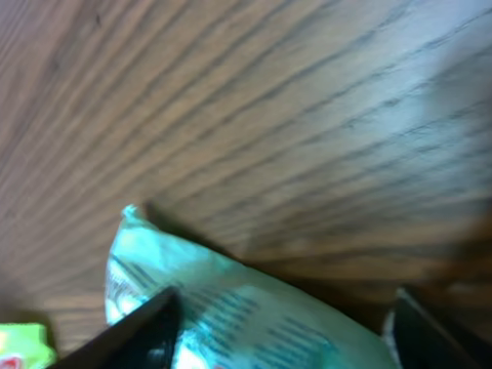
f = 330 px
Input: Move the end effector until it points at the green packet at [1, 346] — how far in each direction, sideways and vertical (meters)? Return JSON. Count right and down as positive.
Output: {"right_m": -0.192, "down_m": 0.121}
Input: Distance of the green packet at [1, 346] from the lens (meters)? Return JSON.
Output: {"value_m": 0.221}
